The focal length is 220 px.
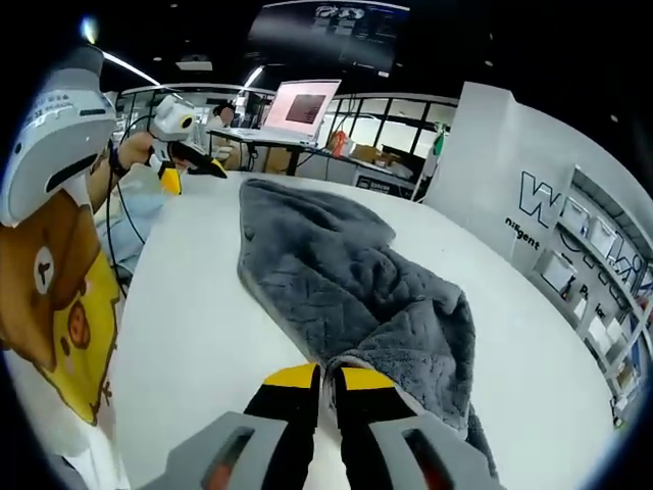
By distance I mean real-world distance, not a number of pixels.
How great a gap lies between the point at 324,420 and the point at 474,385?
17.4 cm

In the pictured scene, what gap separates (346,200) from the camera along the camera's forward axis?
21.28 inches

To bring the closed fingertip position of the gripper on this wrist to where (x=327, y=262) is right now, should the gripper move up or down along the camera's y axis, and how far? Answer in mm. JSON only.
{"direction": "up", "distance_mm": 54}

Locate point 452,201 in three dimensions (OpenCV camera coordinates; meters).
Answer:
(1.672, -0.800, 2.462)

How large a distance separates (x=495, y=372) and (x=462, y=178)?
113.40 inches

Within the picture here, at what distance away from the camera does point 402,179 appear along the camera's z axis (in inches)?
97.16

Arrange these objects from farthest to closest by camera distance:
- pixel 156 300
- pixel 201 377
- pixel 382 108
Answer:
1. pixel 382 108
2. pixel 156 300
3. pixel 201 377

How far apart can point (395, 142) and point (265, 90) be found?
364.2 cm

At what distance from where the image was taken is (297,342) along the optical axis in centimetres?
17.1

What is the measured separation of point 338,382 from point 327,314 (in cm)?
9.6

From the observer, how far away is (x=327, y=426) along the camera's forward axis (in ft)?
0.383

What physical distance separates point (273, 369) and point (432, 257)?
41.0 cm

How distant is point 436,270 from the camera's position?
0.388 meters

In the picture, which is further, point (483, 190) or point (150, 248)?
point (483, 190)

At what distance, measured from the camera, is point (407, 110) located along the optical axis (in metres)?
3.267

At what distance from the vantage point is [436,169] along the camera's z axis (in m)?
2.533

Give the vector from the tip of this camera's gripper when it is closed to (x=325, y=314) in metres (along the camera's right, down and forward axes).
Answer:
(-0.013, -0.008, 0.058)

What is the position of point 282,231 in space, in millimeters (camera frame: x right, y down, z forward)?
(-54, -35, 248)

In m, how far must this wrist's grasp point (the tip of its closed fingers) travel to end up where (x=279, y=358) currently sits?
0.061

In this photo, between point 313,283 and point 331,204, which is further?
point 331,204

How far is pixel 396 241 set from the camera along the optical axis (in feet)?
1.473

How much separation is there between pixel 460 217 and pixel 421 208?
6.477ft

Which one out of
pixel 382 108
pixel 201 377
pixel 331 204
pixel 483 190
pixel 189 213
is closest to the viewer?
pixel 201 377

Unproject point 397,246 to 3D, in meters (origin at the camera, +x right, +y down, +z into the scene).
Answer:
(0.142, -0.030, 0.424)

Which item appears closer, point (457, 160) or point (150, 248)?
point (150, 248)

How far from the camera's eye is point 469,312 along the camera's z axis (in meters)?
0.211

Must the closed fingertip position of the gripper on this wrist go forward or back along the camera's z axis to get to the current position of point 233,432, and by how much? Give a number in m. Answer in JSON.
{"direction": "back", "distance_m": 0.081}
